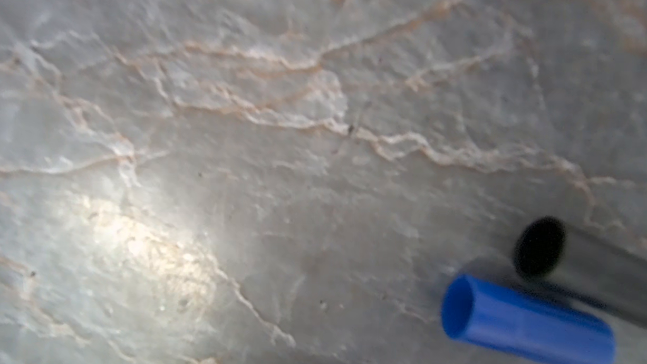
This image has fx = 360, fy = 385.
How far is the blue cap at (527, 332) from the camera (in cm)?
7.2
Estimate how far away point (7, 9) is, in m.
0.074
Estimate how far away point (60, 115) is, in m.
0.079
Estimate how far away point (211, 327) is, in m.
0.090
